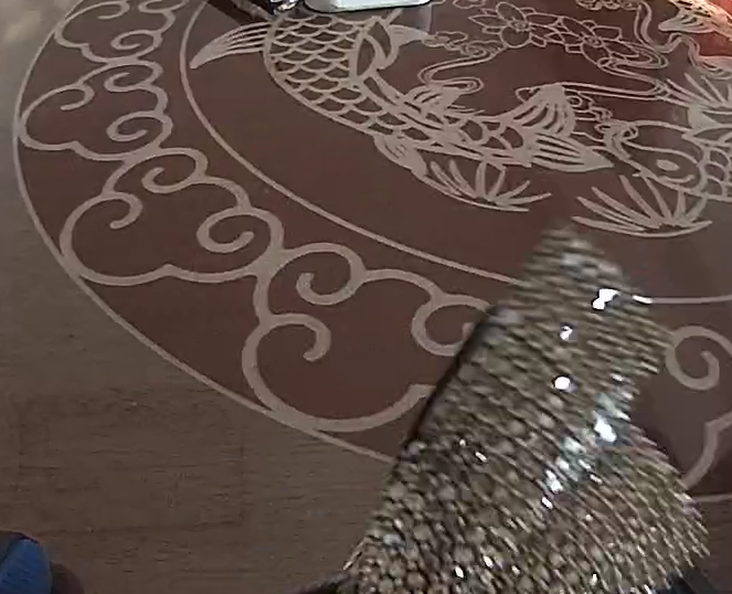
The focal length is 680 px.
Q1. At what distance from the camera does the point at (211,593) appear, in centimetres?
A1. 11.0 centimetres

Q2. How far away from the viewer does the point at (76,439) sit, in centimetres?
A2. 12.7 centimetres

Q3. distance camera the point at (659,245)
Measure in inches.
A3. 6.6 inches

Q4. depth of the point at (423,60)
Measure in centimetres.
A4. 21.5 centimetres

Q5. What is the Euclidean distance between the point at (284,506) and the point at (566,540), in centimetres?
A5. 6.1 centimetres

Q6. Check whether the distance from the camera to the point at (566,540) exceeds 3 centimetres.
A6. Yes

